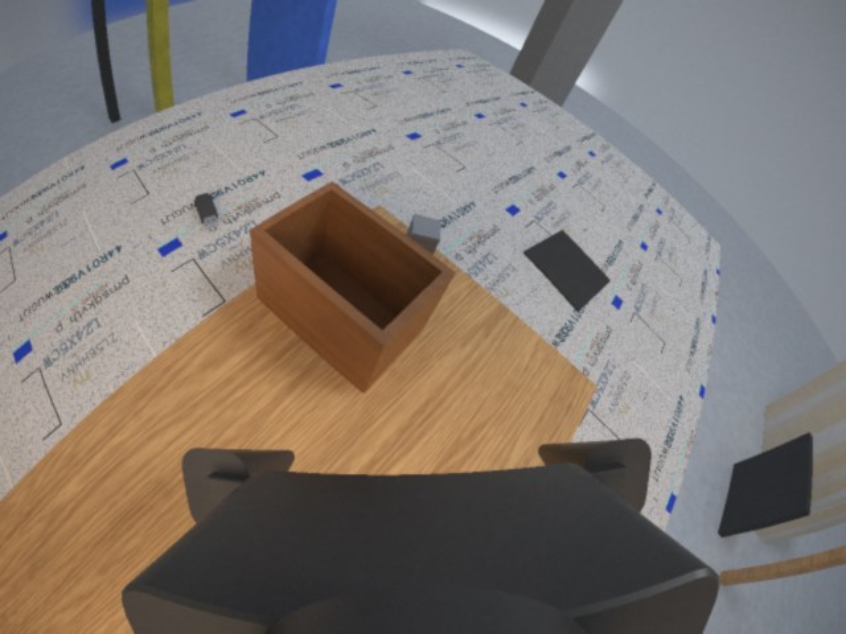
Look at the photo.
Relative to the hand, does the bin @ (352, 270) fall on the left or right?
left

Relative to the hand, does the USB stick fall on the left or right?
left

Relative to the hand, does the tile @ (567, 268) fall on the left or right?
right

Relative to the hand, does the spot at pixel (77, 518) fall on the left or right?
left

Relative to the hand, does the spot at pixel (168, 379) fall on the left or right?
left

